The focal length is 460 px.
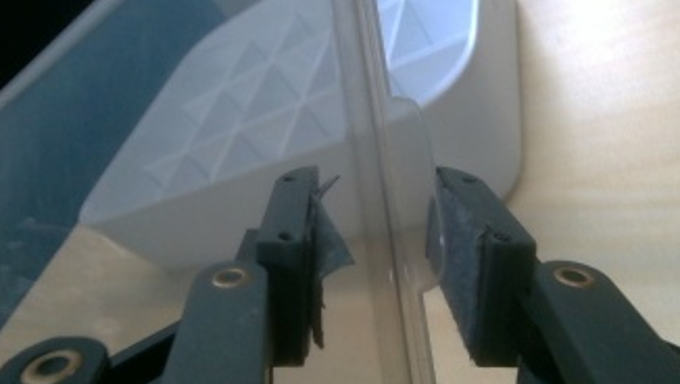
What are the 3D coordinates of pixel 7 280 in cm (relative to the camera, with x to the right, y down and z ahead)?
(-19.6, 5.2, 26.4)

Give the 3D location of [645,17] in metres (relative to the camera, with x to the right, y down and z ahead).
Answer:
(0.170, -0.097, 0.248)

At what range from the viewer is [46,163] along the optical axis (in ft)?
0.829

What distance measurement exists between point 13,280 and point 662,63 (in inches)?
14.71

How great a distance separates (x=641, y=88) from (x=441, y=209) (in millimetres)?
190

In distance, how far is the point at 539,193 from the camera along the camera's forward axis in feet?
0.727

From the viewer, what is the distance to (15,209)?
26.3cm

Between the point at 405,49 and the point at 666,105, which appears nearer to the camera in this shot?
the point at 666,105

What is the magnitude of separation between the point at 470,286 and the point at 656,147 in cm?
17.6

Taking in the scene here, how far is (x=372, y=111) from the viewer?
94 mm

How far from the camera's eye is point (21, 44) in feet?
4.764

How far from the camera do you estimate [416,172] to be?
0.316 ft

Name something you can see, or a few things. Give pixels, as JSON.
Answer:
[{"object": "lid", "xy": [153, 101]}]

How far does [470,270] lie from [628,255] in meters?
0.140

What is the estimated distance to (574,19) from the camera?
0.913 feet

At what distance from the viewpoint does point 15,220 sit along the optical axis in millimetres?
263

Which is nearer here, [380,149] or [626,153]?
[380,149]
